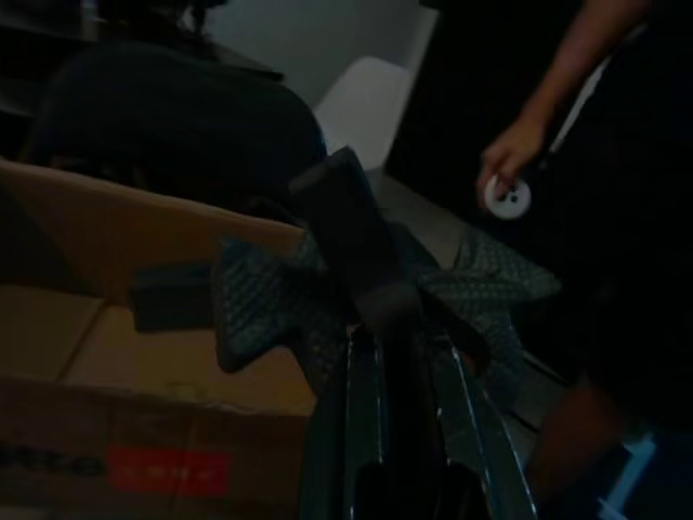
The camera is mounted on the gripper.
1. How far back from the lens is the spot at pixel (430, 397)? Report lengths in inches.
Roughly 3.1 in from the viewpoint.
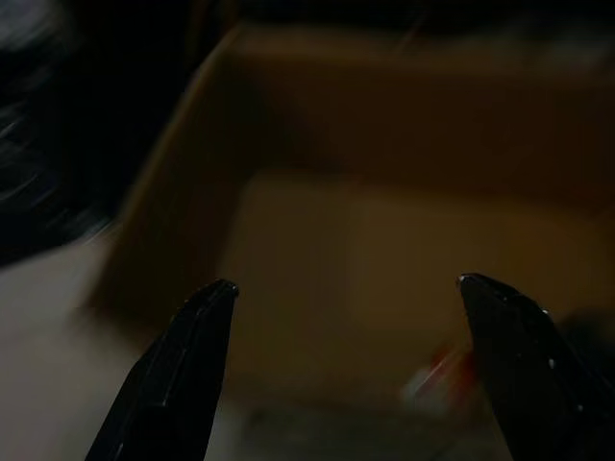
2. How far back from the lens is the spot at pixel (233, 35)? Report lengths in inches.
Roughly 15.6 in from the viewpoint.
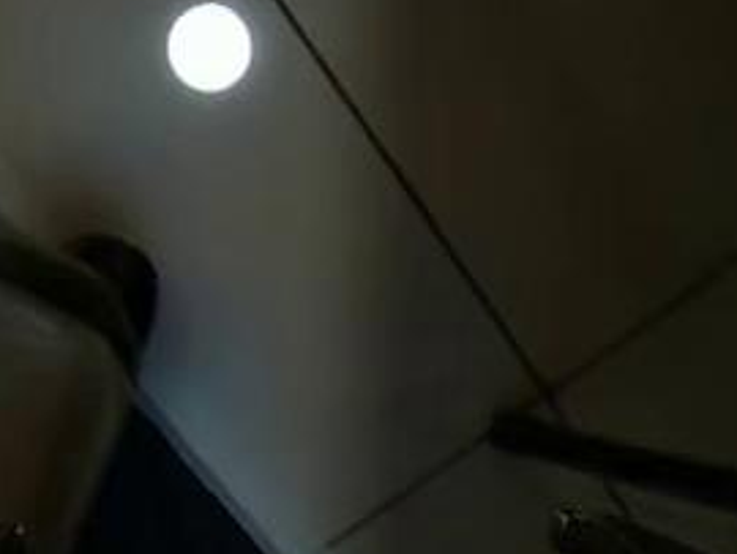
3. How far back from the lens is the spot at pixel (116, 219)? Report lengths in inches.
Roughly 27.2 in from the viewpoint.
